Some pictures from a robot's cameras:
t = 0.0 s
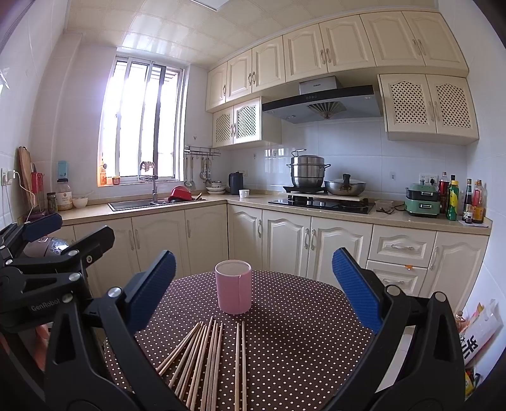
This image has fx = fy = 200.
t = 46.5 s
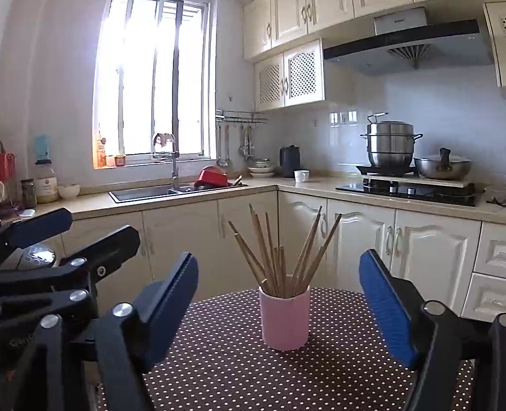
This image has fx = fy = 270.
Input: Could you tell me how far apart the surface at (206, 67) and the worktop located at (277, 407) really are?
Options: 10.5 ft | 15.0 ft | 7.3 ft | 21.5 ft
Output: 7.3 ft
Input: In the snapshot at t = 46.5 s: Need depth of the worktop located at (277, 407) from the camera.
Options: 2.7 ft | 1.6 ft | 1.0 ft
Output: 1.0 ft
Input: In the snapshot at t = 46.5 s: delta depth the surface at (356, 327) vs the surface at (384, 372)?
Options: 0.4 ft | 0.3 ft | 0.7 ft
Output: 0.4 ft
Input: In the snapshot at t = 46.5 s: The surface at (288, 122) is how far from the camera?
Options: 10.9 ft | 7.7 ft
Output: 7.7 ft
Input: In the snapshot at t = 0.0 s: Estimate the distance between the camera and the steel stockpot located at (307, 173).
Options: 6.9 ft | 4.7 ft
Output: 4.7 ft
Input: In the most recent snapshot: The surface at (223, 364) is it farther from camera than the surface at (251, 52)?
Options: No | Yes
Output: No
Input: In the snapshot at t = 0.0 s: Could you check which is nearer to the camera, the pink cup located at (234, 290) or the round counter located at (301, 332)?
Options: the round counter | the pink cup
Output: the round counter
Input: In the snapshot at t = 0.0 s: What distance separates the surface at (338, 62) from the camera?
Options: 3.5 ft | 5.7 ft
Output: 3.5 ft
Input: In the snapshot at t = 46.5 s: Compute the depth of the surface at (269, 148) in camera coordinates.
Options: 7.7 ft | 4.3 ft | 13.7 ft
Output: 7.7 ft
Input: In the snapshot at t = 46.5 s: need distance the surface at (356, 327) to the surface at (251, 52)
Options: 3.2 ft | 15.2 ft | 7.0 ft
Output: 7.0 ft
